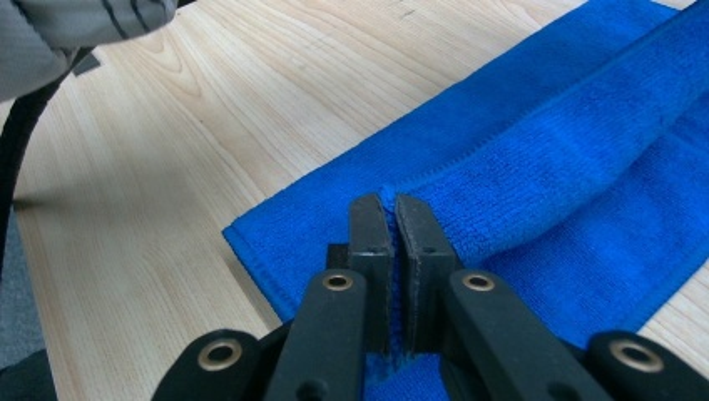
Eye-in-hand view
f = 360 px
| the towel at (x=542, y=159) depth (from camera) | 13.9cm |
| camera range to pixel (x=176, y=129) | 23.7cm |
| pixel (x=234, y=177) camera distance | 20.8cm |
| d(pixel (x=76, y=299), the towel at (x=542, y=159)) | 21.8cm |
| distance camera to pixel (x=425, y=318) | 7.6cm |
